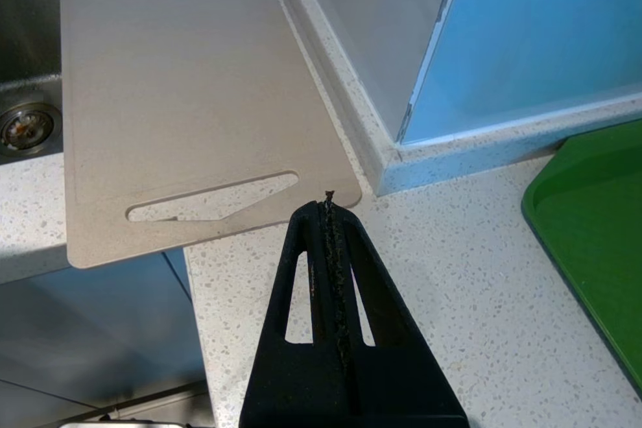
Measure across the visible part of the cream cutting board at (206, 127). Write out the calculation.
Real size ≈ 25.3 cm
Opposite edges: (64, 132), (332, 123)
Apparent size = sqrt((332 - 64)^2 + (132 - 123)^2) = 268 px
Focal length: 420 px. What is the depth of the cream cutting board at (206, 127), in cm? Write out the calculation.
Distance = focal length * real size / apparent size = 420 * 25.3 / 268 = 39.6 cm
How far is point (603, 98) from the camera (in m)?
0.336
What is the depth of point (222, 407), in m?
0.279
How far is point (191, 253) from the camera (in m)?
0.335
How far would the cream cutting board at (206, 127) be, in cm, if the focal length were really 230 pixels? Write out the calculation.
Distance = focal length * real size / apparent size = 230 * 25.3 / 268 = 21.7 cm
